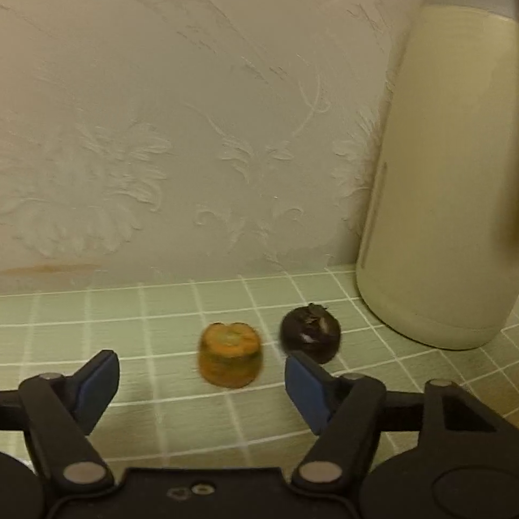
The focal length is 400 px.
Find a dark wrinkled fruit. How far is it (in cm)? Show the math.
Pixel: (307, 329)
Opposite edges: (281, 321), (340, 341)
Apparent span = √((340 - 281)² + (341 - 321)²) = 62 px
Physical span ≈ 3.7 cm
Distance = focal length · physical span / apparent span = 400 · 3.7 / 62 = 23.9 cm
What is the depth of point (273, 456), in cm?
16.9
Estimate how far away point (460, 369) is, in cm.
21.5
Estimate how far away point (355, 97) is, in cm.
27.2
